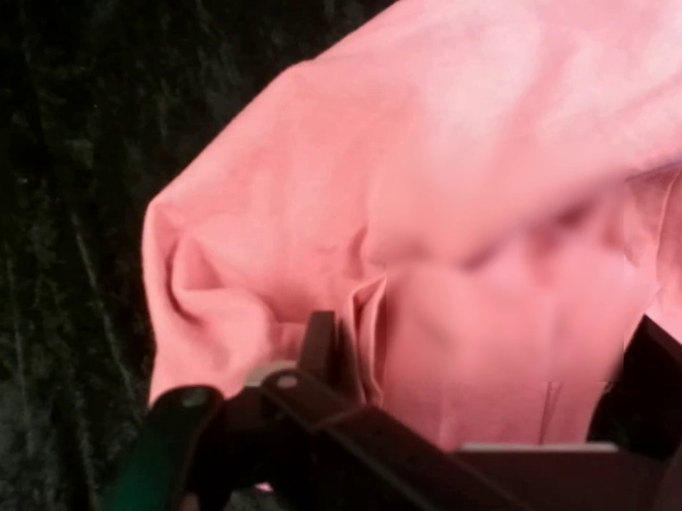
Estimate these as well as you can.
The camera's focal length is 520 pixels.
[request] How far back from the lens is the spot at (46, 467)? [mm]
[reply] 202 mm
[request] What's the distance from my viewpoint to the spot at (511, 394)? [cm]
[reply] 13.1 cm
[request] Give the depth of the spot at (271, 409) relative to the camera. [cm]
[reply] 11.0 cm
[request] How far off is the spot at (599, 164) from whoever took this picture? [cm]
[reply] 12.7 cm
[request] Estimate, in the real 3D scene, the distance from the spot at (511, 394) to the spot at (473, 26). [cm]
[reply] 11.1 cm
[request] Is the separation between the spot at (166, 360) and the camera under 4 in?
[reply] no
